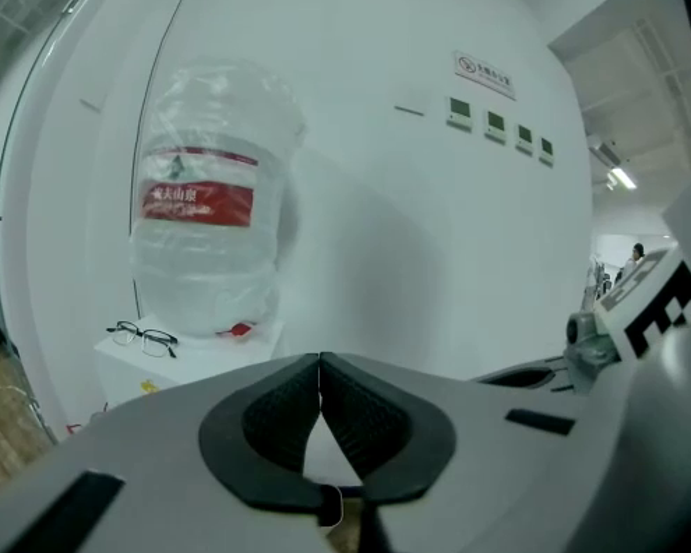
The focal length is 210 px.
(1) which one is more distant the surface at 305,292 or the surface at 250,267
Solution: the surface at 305,292
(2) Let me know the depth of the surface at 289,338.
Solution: 19.9 inches
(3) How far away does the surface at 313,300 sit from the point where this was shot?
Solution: 19.6 inches
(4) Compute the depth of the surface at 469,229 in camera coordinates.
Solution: 20.3 inches
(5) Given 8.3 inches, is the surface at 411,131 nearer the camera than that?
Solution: no
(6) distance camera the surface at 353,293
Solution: 19.9 inches
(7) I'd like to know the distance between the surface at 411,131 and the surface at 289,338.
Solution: 23.8 inches
